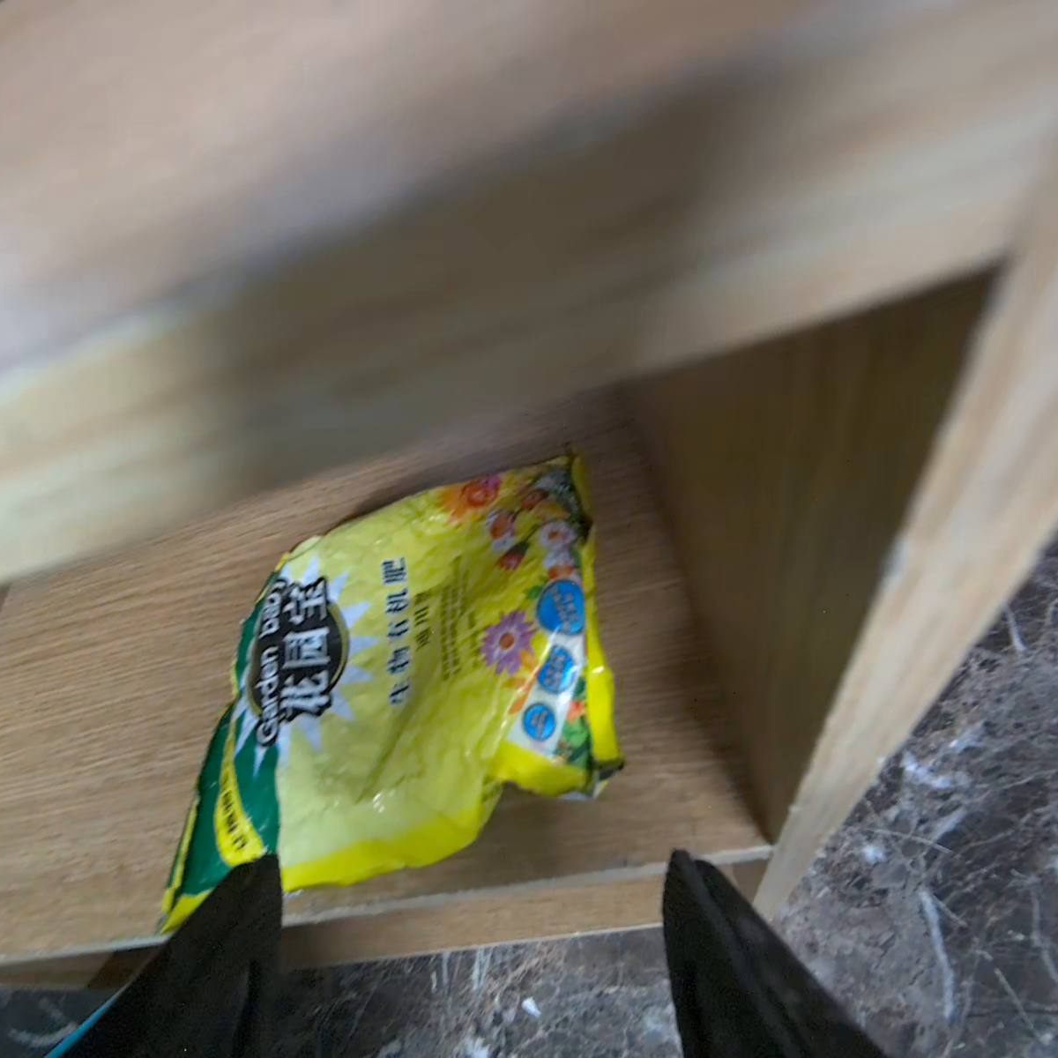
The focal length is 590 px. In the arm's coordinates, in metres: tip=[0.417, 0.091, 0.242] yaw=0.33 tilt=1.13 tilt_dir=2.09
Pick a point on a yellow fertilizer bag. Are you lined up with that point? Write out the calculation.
Yellow fertilizer bag: pixel (421, 681)
Going straight down, the gripper lands at: (651, 966)
Error right in the picture ~ -0.024 m
Error up in the picture ~ 0.047 m
Picture right, in the arm's axes = (cos(yaw), sin(yaw)) = (cos(0.33), sin(0.33)) = (0.946, 0.324)
Picture up, in the arm's axes = (-sin(yaw), cos(yaw)) = (-0.324, 0.946)
Move = error right * picture right + error up * picture up = -0.024 * (0.946, 0.324) + 0.047 * (-0.324, 0.946) = (-0.038, 0.037) m
Goal = tip + move = (0.417, 0.091) + (-0.038, 0.037) = (0.379, 0.128) m
Length of the move = sqrt((-0.038)**2 + 0.037**2) = 0.053 m
Lined up (within 0.02 m)? 0.053 >= 0.02, so no
